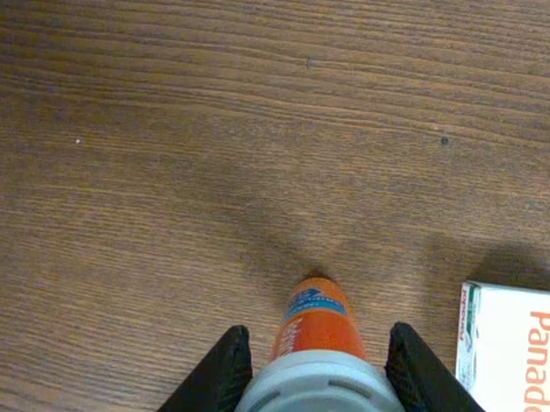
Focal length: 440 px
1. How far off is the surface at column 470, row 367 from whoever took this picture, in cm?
About 18 centimeters.
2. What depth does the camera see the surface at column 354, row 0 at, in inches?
About 8 inches.
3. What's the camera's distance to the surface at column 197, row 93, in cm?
About 22 centimeters.
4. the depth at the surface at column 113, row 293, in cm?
About 22 centimeters.
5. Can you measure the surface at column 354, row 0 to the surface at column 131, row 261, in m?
About 0.17 meters.
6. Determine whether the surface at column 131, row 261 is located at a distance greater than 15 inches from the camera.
No.
